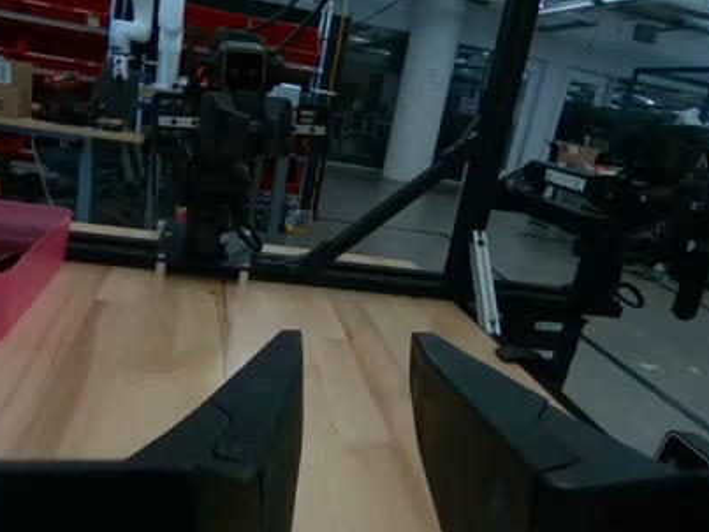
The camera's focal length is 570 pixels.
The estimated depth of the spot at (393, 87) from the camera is 5.27 metres.
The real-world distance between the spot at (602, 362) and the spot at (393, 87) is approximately 3.22 metres.
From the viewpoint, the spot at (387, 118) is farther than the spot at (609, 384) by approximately 2.51 metres.
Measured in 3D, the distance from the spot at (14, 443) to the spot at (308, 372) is 0.26 metres.
